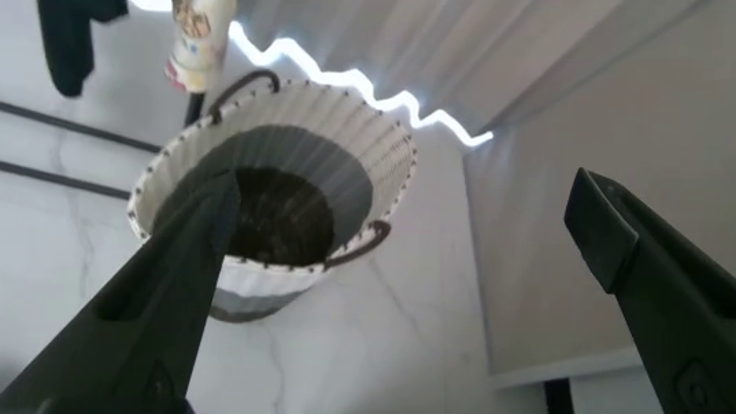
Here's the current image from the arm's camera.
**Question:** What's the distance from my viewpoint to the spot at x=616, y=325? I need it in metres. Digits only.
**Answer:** 1.026

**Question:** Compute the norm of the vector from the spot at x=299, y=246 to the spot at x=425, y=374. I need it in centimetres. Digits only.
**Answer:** 49.1

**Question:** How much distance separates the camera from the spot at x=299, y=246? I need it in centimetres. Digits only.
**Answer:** 114.2

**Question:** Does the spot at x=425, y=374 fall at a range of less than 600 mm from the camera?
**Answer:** Nope

